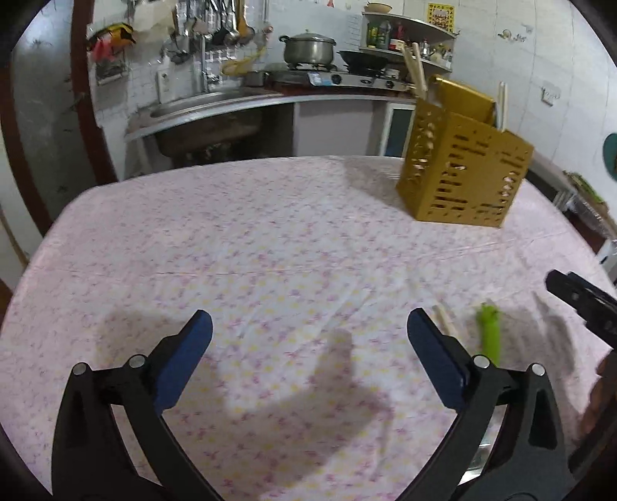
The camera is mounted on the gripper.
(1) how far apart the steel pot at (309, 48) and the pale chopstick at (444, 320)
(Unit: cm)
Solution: 115.4
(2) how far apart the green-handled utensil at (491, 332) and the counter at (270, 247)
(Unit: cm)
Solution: 20.0
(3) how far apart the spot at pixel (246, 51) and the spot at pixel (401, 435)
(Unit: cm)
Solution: 147.5
